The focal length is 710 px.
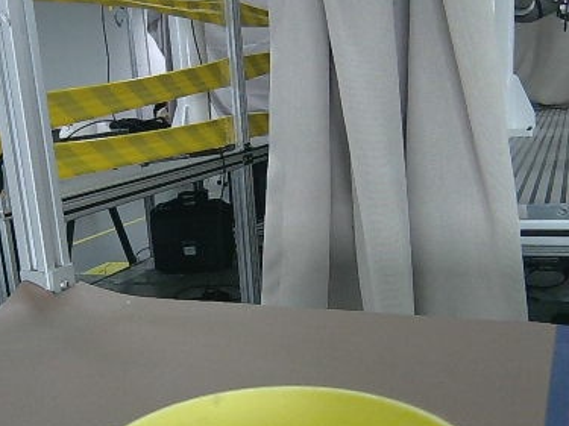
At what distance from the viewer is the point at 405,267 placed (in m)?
0.97

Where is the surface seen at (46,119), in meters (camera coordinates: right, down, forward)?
(-0.191, -0.076, 0.556)

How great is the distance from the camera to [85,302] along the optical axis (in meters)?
0.55

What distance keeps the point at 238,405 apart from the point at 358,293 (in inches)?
35.76

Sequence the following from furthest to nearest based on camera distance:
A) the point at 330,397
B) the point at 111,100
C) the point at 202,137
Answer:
the point at 202,137 → the point at 111,100 → the point at 330,397

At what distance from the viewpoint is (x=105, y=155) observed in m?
1.73

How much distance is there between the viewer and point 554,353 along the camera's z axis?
0.40 meters

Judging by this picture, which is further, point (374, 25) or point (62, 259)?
point (374, 25)

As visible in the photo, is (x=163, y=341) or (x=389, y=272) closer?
(x=163, y=341)

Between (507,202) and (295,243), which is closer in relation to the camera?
(507,202)

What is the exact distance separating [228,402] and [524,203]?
947 mm

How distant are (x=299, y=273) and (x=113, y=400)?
0.68 meters

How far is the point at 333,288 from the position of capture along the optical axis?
1.07m

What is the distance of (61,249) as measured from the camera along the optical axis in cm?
56.7

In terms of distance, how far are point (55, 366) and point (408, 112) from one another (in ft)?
2.21

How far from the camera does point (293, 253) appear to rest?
102.9 centimetres

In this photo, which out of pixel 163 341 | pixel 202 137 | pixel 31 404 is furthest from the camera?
pixel 202 137

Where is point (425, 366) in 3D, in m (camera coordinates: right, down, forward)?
(0.077, 0.084, 0.392)

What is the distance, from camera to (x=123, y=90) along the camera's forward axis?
5.955 feet

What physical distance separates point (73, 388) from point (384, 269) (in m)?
0.64

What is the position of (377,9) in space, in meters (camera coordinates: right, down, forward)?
(0.116, -0.259, 0.944)

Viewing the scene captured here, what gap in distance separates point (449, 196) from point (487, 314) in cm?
16.7

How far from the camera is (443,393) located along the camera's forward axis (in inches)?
14.03
